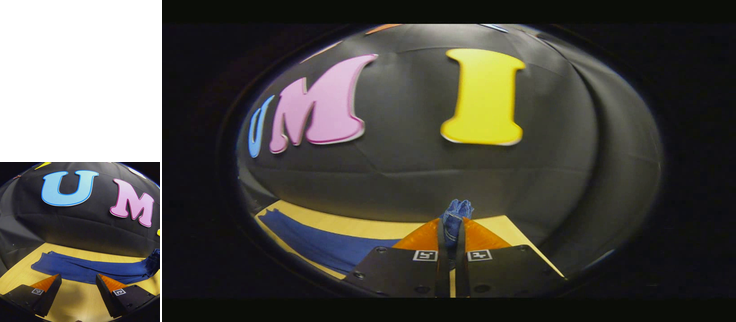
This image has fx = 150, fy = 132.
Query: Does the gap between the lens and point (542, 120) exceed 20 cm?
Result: Yes
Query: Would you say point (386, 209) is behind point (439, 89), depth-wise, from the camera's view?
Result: Yes
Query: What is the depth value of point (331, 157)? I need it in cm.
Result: 26.2 cm
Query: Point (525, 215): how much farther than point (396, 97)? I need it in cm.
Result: 20.1 cm
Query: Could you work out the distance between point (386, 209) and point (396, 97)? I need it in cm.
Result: 32.6 cm
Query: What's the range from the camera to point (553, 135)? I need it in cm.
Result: 33.7 cm
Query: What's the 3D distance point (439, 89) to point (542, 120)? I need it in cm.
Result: 28.7 cm
